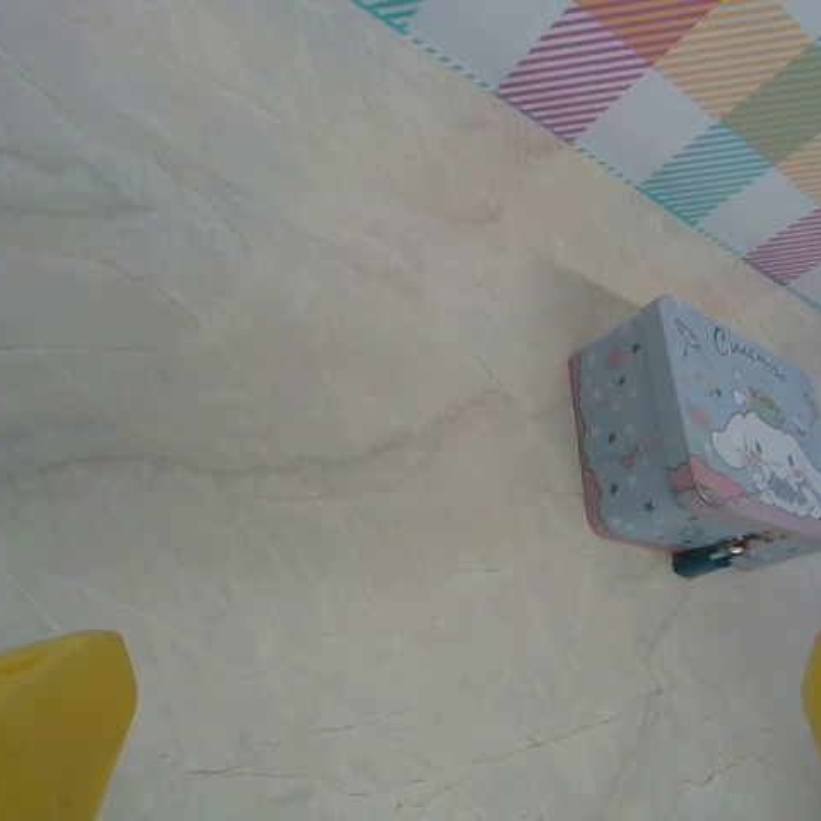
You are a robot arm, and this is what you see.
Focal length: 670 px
Operator: Looking at the gripper, is the shut tin at (715, 431) off to its left or its right?
Robot: Measured against the claw, the shut tin at (715, 431) lies right.
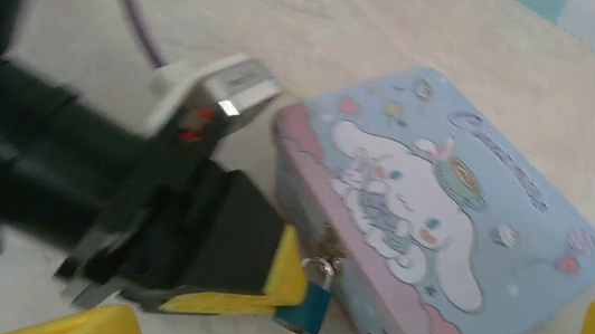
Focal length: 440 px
Operator: Looking at the gripper, is the tin at (447, 228) off to its left or its right?
Robot: Measured against the claw, the tin at (447, 228) lies right.
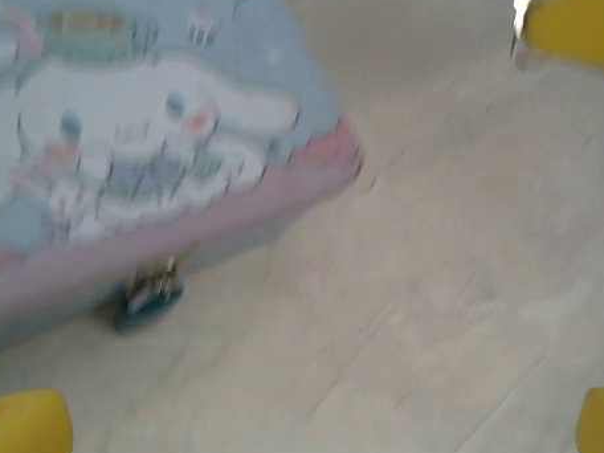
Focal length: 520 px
Operator: Looking at the gripper, is the tin at (103, 139) off to its left or its right?
Robot: Measured against the claw, the tin at (103, 139) lies left.
